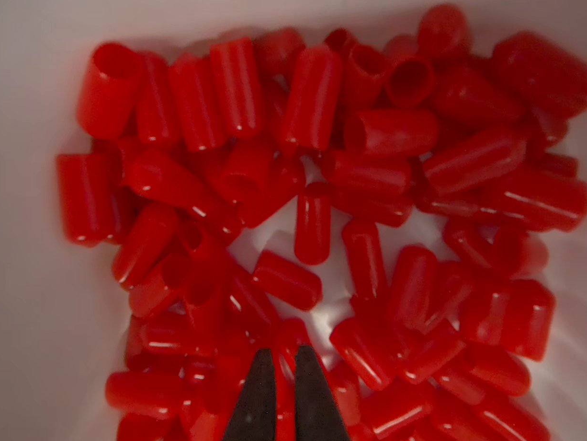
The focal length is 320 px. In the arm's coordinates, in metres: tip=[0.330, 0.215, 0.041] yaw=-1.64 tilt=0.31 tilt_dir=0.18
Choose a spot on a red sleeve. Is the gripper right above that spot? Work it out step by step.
Red sleeve: pixel (291, 334)
Going straight down, the gripper lands at: (285, 333)
Offset right in the picture ~ 0.002 m
Offset up in the picture ~ 0.000 m
Picture right, in the arm's axes = (cos(yaw), sin(yaw)) = (cos(-1.64), sin(-1.64)) = (-0.069, -0.998)
Picture up, in the arm's axes = (-sin(yaw), cos(yaw)) = (0.998, -0.069)
Move = offset right * picture right + offset up * picture up = 0.002 * (-0.069, -0.998) + 0.000 * (0.998, -0.069) = (0.000, -0.002) m
New position = tip + move = (0.330, 0.215) + (0.000, -0.002) = (0.330, 0.213) m
Length of the move = sqrt(0.000**2 + (-0.002)**2) = 0.002 m
Lined up (within 0.02 m)? 0.002 < 0.02, so yes
